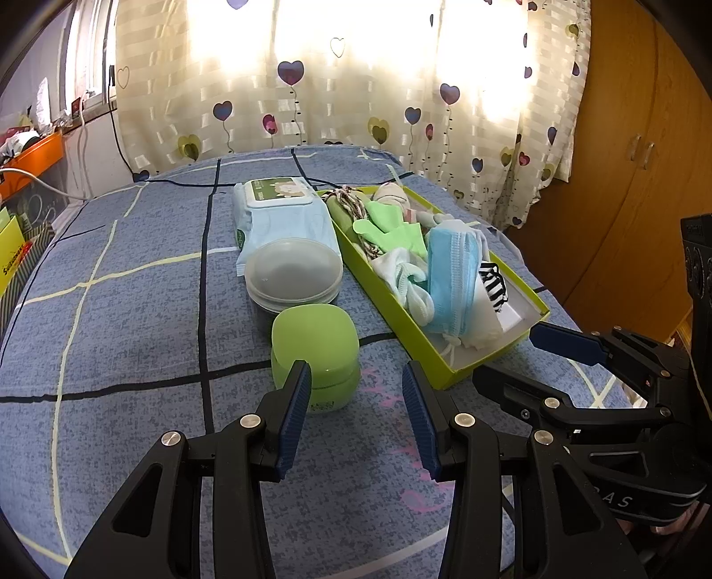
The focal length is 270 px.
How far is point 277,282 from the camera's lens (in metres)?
0.18

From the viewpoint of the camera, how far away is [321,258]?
19.9 cm

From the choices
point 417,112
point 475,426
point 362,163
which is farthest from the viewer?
point 417,112

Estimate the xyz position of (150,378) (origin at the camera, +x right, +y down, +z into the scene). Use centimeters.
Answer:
(-16.0, 6.3, 16.5)

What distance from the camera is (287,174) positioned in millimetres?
471

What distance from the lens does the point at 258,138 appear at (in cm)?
51.4

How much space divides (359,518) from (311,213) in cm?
24.5

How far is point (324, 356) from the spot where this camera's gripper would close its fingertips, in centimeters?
1.8

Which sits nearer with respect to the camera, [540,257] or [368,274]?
[368,274]

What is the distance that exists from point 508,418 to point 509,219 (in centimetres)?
92.8

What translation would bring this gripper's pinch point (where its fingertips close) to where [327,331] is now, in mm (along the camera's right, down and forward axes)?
(-15, -17, 21)

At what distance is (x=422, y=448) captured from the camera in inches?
3.08

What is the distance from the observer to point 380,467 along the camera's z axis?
149mm

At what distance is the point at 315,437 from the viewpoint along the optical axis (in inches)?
6.33

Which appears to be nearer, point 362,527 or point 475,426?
point 475,426

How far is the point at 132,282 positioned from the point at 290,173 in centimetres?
35.2

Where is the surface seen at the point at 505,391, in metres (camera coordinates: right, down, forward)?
(0.071, 0.043, 0.109)

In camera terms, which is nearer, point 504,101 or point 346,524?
point 346,524

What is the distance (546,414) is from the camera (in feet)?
0.27

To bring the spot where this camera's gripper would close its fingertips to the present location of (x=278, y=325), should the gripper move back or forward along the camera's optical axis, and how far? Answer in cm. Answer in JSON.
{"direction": "forward", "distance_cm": 1.9}

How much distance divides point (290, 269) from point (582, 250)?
987 mm

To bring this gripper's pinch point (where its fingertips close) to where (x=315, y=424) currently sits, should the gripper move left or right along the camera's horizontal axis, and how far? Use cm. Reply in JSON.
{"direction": "left", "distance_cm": 2.5}

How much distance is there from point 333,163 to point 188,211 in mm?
300

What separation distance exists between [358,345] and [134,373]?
18.4 centimetres

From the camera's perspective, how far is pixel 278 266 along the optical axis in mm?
188

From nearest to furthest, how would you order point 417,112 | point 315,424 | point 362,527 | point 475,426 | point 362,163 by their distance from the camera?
point 475,426, point 362,527, point 315,424, point 362,163, point 417,112

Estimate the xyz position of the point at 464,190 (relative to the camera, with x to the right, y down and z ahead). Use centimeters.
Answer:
(36.0, -35.1, 79.0)
